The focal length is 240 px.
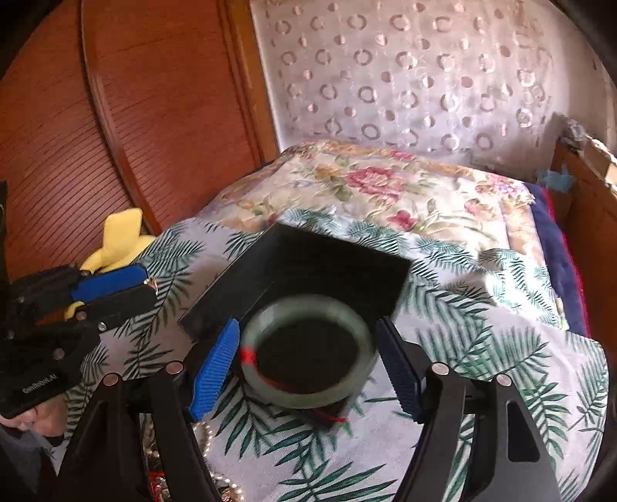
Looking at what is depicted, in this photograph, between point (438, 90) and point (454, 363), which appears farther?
point (438, 90)

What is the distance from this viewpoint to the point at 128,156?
0.610 meters

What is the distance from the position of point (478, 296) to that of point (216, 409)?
49.7 centimetres

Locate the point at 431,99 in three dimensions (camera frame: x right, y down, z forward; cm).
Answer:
(91.3, -118.2, 127.7)

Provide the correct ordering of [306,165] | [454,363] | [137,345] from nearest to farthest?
[454,363] → [137,345] → [306,165]

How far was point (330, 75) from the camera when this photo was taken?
58.23 inches

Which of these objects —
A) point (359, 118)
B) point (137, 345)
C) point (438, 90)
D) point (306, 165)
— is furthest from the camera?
point (359, 118)

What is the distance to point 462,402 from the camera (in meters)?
0.052

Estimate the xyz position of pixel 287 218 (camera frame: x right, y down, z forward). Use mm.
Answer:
(-62, -126, 711)

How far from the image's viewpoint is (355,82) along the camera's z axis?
1446mm

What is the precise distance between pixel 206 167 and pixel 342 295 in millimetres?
1011

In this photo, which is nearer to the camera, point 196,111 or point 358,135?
point 196,111

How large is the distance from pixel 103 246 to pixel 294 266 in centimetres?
55.0

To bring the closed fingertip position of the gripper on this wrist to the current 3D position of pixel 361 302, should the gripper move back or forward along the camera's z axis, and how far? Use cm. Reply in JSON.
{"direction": "forward", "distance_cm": 6.5}

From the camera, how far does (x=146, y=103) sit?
58.4 cm

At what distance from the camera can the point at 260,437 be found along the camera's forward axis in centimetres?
13.6

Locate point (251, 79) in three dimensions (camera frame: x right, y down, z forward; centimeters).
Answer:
(-47.0, -150.8, 152.3)

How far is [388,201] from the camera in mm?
808

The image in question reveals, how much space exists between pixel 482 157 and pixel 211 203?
74.79 inches

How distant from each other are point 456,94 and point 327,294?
1.866m

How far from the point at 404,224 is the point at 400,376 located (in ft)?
2.290

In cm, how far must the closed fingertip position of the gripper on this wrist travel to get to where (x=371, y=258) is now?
7.5

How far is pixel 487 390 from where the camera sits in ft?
0.179

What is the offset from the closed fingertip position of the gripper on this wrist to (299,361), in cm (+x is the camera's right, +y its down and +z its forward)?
(-0.7, 4.0, 4.0)

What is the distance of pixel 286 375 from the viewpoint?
0.532ft

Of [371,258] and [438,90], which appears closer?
[371,258]

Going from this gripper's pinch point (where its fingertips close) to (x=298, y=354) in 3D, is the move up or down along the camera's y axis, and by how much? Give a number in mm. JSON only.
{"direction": "down", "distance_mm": 36}
